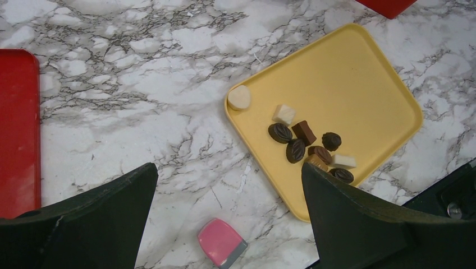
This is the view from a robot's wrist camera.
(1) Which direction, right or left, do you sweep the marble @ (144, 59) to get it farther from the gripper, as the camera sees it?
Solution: left
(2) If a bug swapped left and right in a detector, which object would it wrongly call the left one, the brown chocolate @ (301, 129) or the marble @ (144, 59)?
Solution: the brown chocolate
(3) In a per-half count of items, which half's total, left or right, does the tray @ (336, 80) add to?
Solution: right
